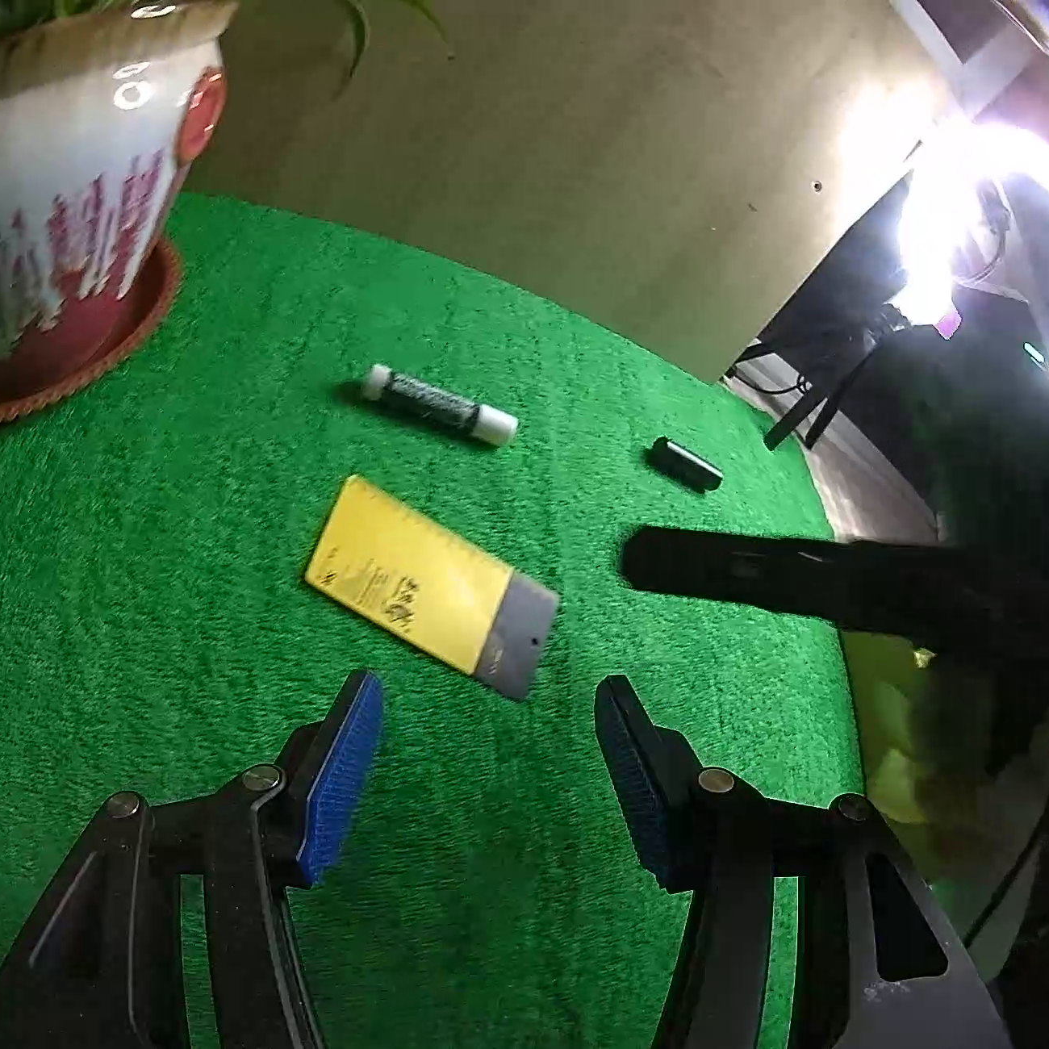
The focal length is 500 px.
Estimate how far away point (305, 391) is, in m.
0.19
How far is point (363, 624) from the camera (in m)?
0.16
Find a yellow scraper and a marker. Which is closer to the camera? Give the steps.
Yellow scraper: pixel (411, 583), depth ~ 17.7 cm
Marker: pixel (440, 402), depth ~ 20.8 cm
Comparison: 17.7 < 20.8
Answer: yellow scraper
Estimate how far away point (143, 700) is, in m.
0.12
